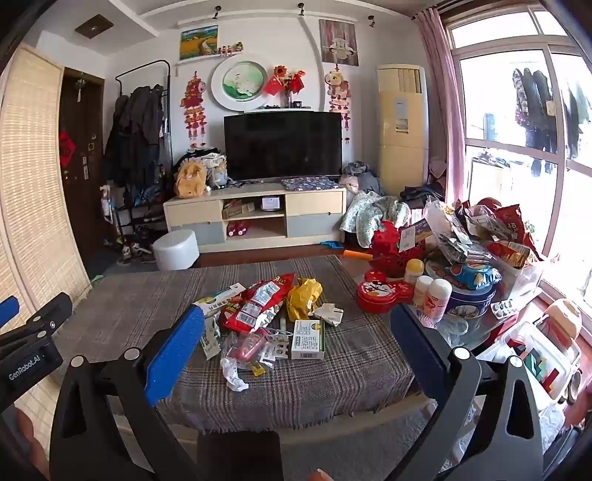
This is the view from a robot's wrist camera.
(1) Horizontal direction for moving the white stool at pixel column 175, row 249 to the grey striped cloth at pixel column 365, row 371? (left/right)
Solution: right
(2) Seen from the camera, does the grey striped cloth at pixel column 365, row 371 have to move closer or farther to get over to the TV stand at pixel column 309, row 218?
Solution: farther
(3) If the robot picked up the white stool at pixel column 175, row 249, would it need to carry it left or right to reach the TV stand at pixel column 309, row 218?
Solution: right
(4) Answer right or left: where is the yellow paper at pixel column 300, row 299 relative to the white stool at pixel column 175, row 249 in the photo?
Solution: right
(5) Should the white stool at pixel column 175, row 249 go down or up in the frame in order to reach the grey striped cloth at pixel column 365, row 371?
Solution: down
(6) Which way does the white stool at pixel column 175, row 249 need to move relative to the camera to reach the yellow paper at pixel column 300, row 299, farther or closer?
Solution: closer
